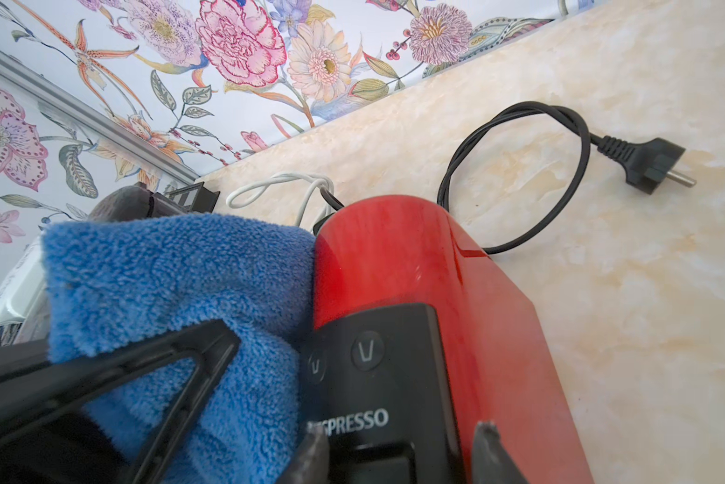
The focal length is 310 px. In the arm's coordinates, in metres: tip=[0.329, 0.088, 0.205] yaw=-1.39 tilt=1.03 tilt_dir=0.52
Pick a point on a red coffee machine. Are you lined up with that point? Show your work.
Red coffee machine: pixel (398, 252)
Spot straight below the gripper: (401, 447)
Gap right in the picture ~ -0.004 m
Gap up in the picture ~ 0.066 m
Picture right, in the arm's axes = (cos(yaw), sin(yaw)) = (cos(-1.39), sin(-1.39)) = (0.180, -0.984)
Picture up, in the arm's axes = (-sin(yaw), cos(yaw)) = (0.984, 0.180)
Move = gap right * picture right + gap up * picture up = -0.004 * (0.180, -0.984) + 0.066 * (0.984, 0.180) = (0.064, 0.016) m
Target = tip + move = (0.329, 0.088) + (0.064, 0.016) = (0.393, 0.104) m
Length of the move = sqrt(0.064**2 + 0.016**2) = 0.066 m
Lined up (within 0.02 m)? 0.066 >= 0.02, so no
